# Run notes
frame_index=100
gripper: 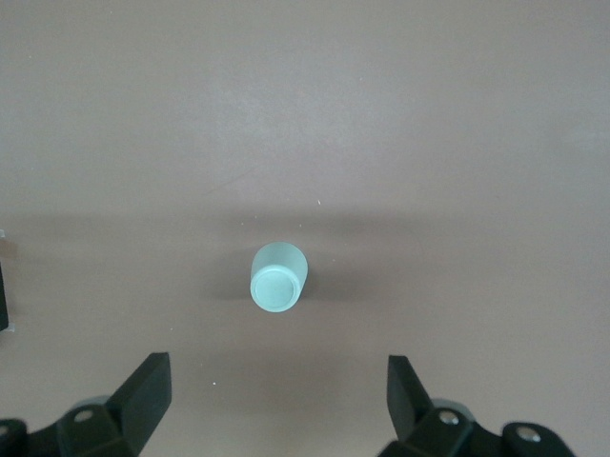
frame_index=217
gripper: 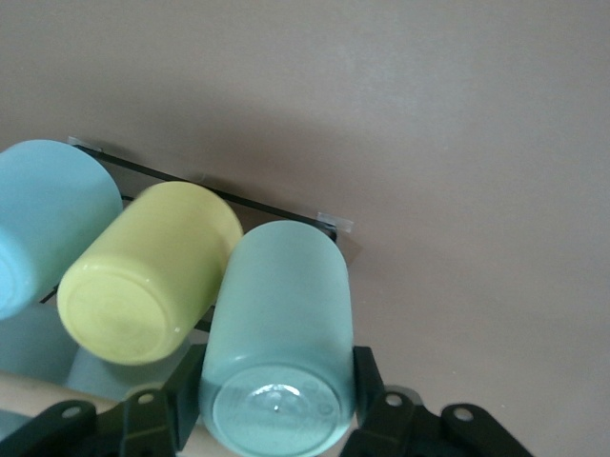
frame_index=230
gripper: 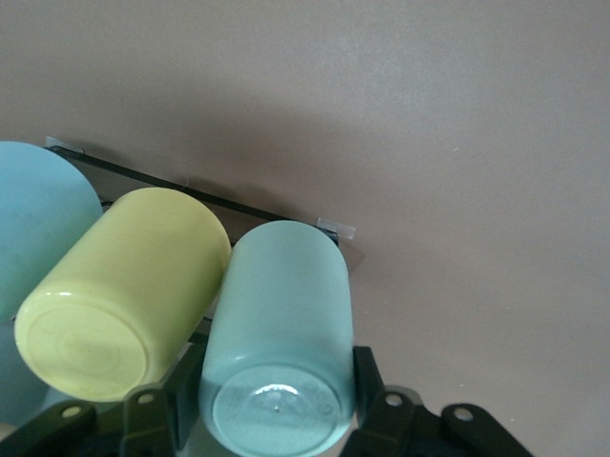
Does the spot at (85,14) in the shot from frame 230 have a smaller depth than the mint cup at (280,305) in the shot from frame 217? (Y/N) N.
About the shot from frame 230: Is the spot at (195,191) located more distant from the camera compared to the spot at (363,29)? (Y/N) Y.
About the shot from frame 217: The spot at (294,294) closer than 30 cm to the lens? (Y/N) Y.
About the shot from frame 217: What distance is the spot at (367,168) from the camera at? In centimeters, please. 29
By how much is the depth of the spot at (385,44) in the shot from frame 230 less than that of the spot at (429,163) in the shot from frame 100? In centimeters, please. 23
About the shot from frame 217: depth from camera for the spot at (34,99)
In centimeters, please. 28
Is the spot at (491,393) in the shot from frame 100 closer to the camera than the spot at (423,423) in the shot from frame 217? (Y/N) N.
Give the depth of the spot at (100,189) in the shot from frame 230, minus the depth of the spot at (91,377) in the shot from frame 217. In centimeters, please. 8
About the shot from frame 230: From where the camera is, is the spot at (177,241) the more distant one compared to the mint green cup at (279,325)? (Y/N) Y.
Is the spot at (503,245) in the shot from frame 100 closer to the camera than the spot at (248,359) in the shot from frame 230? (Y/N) N.
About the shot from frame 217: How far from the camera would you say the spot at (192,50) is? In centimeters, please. 27
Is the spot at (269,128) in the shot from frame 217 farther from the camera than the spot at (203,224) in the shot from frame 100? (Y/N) N.
